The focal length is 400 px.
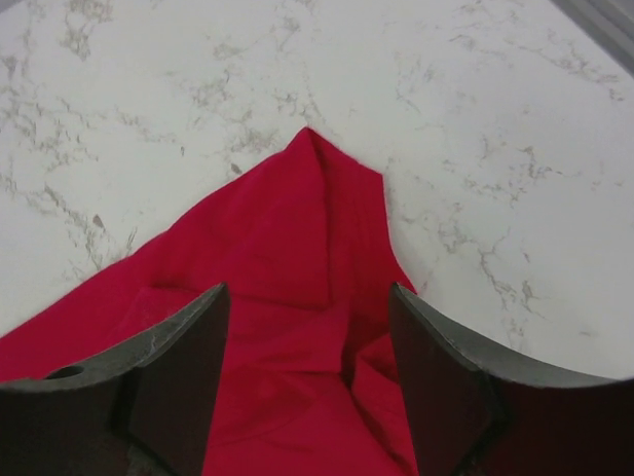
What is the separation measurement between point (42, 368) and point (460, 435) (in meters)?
0.331

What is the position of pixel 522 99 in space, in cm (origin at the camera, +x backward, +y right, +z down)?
(-29.1, 14.9, -10.1)

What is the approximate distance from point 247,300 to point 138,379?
199mm

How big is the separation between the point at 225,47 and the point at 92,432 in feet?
1.219

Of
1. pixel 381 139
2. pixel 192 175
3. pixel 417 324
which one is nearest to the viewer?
pixel 417 324

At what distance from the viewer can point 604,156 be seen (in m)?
0.267

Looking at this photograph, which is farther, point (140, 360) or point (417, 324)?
point (417, 324)

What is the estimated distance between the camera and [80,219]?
341mm

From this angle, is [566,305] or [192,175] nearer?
[566,305]

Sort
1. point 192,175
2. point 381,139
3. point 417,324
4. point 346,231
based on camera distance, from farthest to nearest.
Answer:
point 192,175 → point 381,139 → point 346,231 → point 417,324

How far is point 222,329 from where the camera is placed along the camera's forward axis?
136 millimetres

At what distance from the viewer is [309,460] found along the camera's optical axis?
0.236m

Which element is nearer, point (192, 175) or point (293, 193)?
point (293, 193)

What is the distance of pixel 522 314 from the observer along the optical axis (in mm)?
249

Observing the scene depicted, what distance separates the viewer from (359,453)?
221mm

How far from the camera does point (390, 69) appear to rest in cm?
32.2

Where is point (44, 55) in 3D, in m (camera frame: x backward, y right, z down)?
(-0.415, -0.286, -0.192)

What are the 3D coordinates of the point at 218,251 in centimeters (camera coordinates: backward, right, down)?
(-29.3, -7.2, 1.0)

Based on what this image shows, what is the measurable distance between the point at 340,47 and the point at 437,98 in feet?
0.313

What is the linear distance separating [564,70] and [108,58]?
0.404 m

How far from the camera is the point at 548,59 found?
0.296 metres

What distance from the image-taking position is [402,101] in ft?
1.020

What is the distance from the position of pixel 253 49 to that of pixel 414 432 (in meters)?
0.341
